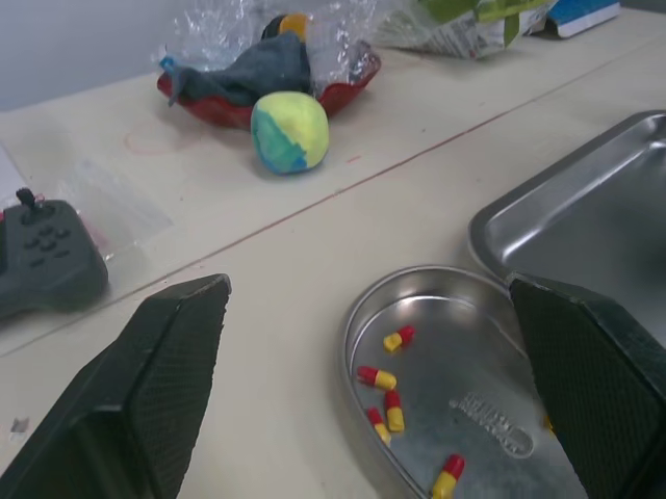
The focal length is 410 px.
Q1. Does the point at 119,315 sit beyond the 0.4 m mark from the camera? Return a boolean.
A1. False

